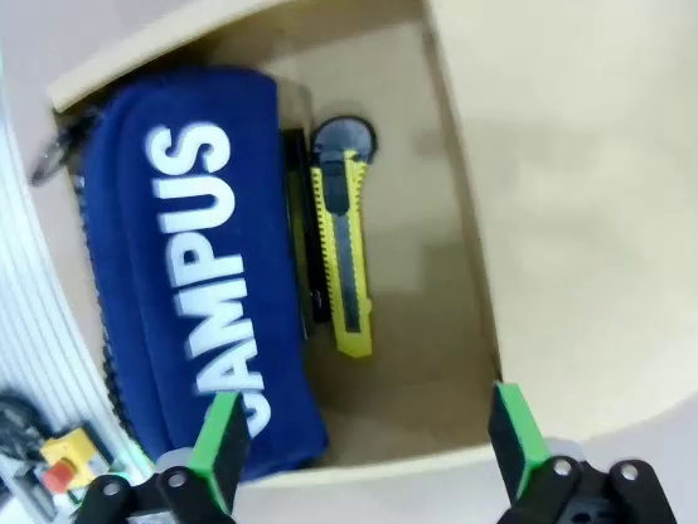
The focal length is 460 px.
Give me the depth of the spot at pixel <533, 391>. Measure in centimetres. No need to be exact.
The depth is 19 cm.
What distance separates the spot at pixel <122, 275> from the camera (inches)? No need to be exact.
Looks like 7 in.
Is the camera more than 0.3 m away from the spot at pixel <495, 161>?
no
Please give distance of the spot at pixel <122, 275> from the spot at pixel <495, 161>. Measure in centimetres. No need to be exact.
roughly 16 cm
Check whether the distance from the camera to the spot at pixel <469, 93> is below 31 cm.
yes
